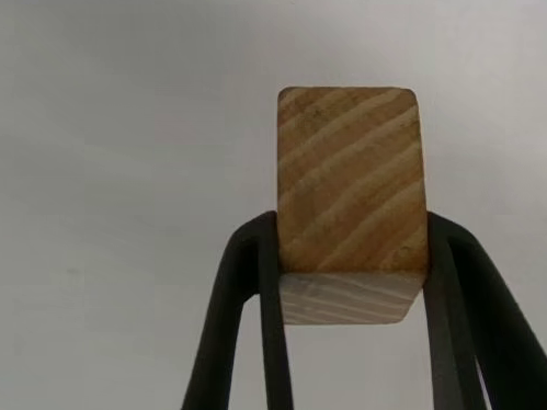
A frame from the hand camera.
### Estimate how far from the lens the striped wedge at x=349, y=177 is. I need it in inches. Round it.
5 inches

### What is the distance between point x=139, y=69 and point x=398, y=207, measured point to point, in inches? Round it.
4 inches

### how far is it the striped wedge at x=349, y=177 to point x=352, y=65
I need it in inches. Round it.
4 inches

